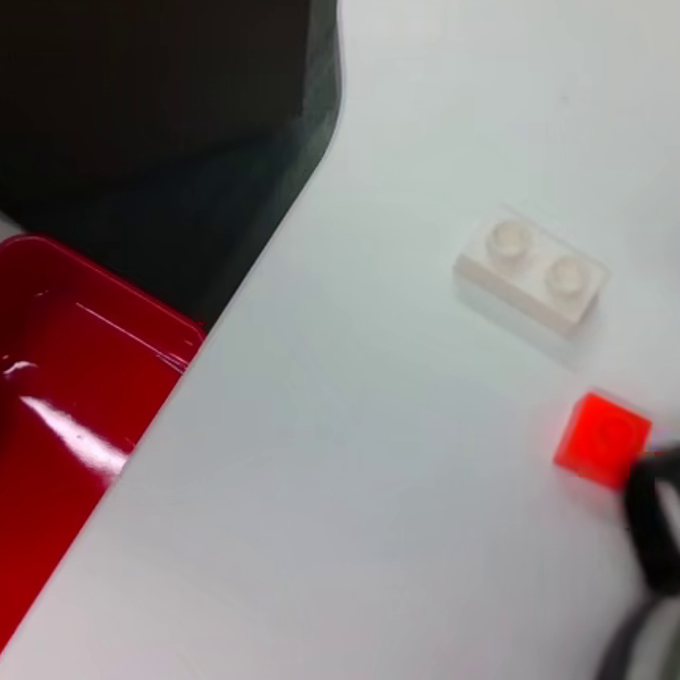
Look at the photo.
Could you tell me whether the small red block would fit into a gap 0.028 m wide? Format: JSON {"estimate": true}
